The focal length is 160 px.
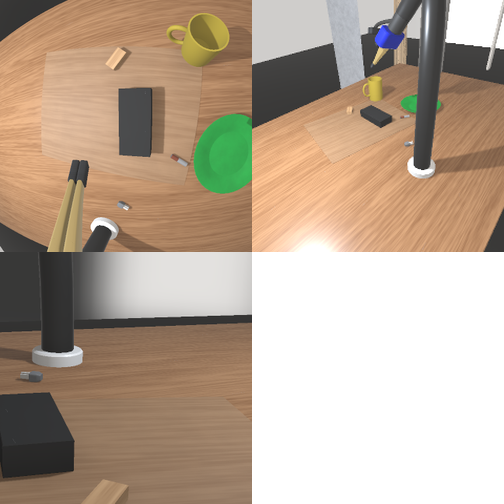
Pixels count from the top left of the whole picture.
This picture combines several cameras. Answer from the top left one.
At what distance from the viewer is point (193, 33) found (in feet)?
0.900

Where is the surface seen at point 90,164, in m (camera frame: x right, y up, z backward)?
(-0.095, -0.104, -0.406)

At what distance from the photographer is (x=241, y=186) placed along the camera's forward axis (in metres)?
0.300

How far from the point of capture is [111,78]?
0.361 metres

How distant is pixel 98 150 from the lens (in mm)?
395

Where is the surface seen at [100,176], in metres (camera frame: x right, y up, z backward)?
(-0.068, -0.137, -0.406)

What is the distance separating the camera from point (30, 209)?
1.701 feet

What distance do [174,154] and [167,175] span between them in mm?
56

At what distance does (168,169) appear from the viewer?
359mm

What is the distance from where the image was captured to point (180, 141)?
344mm

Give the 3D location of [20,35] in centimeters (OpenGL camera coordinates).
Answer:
(-38.9, 33.9, -41.4)

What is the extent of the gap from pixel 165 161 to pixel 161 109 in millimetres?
124

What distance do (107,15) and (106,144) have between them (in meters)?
0.342

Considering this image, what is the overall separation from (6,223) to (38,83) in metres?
0.910

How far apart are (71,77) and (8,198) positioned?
2.207 ft

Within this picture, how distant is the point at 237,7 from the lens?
0.254m

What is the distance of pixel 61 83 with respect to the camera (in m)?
0.394

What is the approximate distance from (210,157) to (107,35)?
393mm
